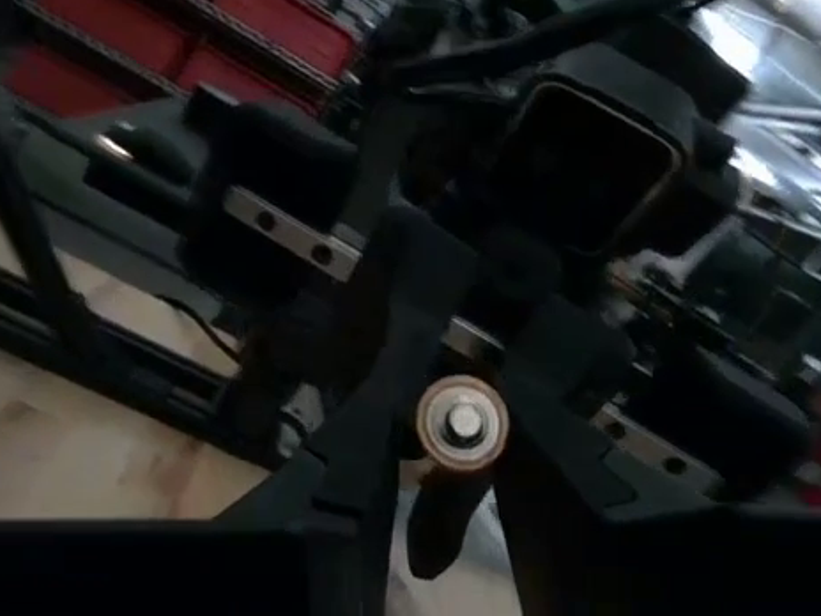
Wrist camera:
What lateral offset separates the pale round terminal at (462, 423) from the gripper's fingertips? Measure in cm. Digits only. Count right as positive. 0.3
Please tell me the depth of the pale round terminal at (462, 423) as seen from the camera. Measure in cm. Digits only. 9.0
